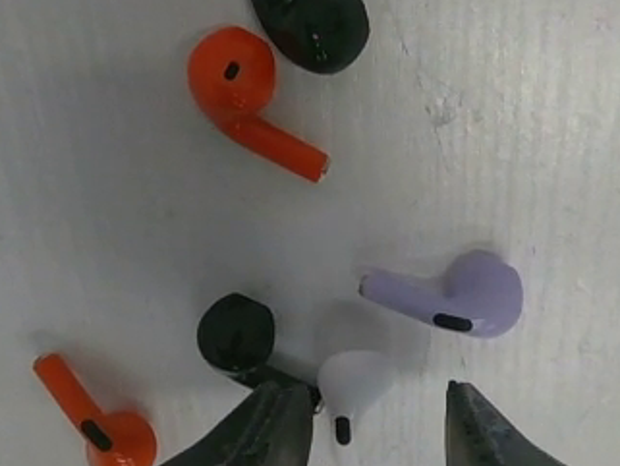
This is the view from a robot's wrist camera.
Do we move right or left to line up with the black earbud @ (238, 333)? I'm going with left.
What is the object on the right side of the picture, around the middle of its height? A purple earbud
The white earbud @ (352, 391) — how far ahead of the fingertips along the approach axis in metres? 0.01 m.
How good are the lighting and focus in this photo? The lighting is rather dim and the image is slightly soft and grainy.
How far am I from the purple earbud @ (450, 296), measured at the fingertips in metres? I'd put it at 0.03 m.
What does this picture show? Several wireless earbuds in different colours lie scattered on a pale surface, with dark gripper fingers reaching in from the bottom edge.
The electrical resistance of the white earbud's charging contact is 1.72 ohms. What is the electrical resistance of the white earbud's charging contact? 1.72 ohms
